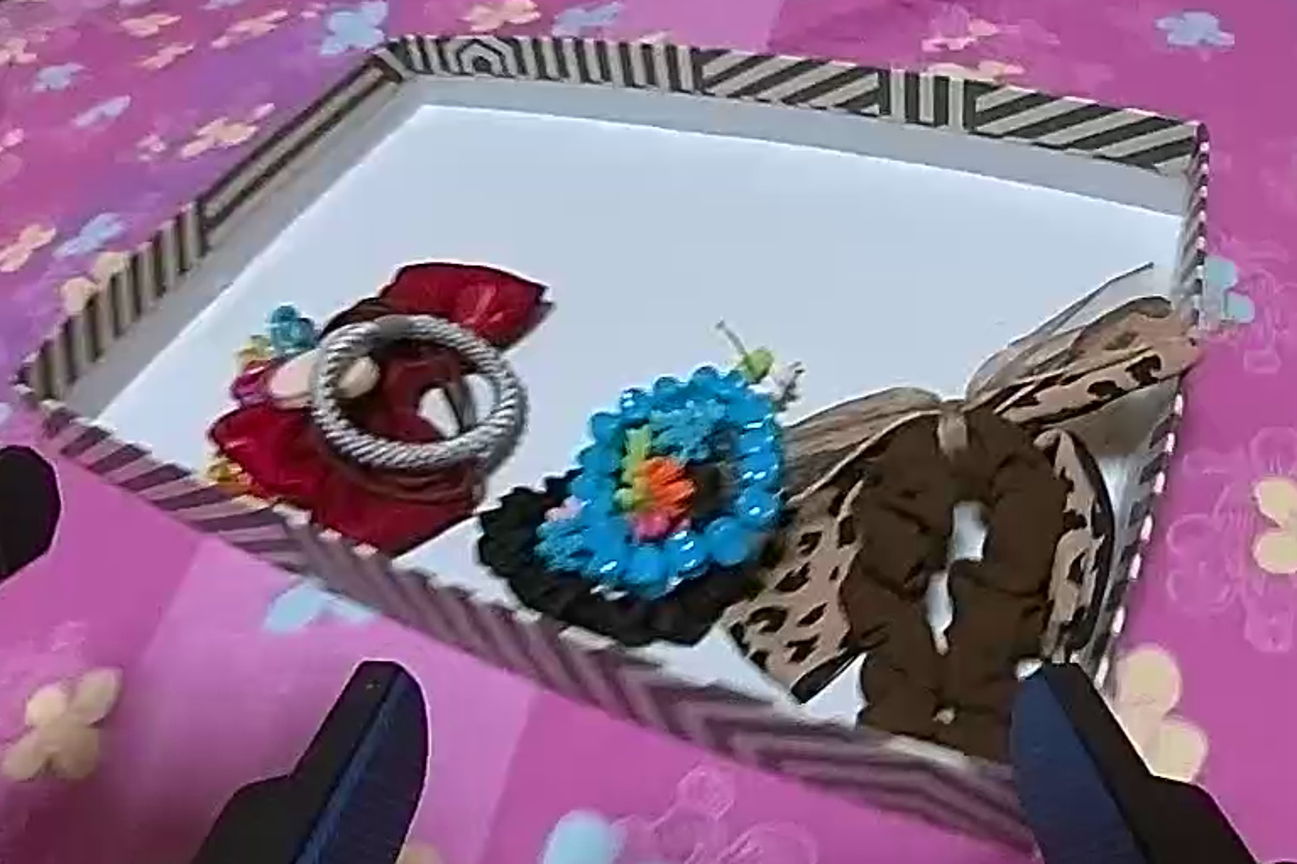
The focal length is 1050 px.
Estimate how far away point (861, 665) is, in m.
0.219
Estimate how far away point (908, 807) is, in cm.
19.1
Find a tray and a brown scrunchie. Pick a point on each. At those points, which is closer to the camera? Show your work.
Tray: pixel (876, 225), depth ≈ 33.2 cm
Brown scrunchie: pixel (932, 690), depth ≈ 19.9 cm
Depths: 19.9 < 33.2
Answer: brown scrunchie
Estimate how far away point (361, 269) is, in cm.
35.9
